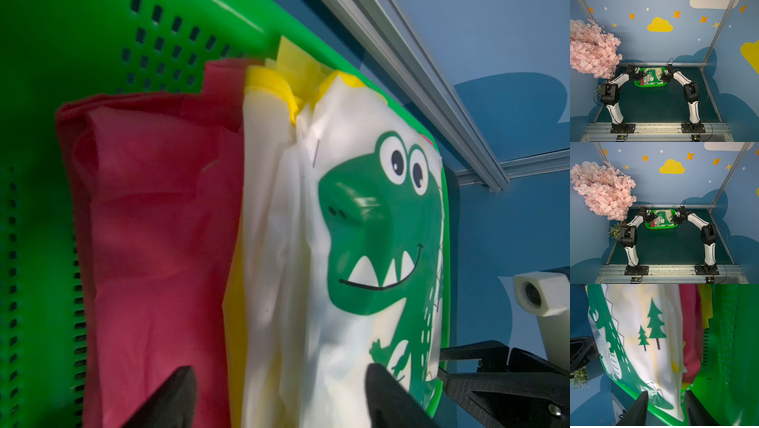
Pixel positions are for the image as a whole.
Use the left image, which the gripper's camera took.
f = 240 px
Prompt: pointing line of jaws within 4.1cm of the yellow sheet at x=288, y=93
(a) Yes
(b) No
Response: b

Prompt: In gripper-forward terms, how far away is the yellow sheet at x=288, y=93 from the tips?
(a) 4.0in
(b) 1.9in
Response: b

